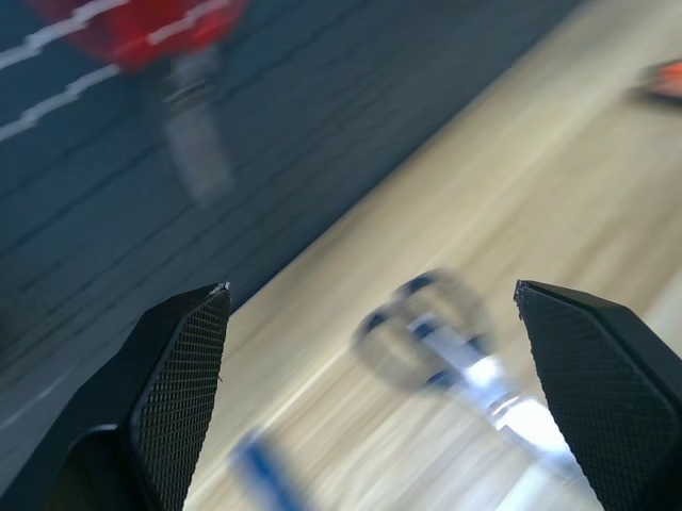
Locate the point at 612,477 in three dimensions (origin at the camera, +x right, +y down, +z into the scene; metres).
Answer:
(0.046, 0.037, 0.070)

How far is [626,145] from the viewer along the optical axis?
0.35 m

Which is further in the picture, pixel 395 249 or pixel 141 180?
pixel 395 249

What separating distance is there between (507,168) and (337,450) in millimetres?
270

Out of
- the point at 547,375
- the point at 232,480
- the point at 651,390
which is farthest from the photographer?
the point at 232,480

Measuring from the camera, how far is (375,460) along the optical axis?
0.868 feet

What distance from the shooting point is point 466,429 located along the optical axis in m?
0.26

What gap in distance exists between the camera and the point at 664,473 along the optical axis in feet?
0.20

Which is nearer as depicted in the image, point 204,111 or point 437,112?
point 204,111

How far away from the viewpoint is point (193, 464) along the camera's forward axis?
77 millimetres

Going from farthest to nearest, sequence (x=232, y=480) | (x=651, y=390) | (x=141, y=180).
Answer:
(x=232, y=480) → (x=141, y=180) → (x=651, y=390)

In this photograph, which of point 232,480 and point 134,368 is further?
point 232,480

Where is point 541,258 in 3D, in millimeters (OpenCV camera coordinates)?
(149, 1, 311)

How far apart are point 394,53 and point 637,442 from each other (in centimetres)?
31.9

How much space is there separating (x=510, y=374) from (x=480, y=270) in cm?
8.0

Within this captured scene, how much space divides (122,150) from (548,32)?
1.553ft

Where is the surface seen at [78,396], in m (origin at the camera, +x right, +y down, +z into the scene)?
(-0.039, 0.021, 0.061)

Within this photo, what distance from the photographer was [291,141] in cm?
29.4

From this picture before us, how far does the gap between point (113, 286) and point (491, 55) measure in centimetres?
39.8

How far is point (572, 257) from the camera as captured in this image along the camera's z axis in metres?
0.30

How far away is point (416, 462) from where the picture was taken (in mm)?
258

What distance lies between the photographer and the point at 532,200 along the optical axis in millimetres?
342

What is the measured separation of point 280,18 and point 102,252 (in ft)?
0.56
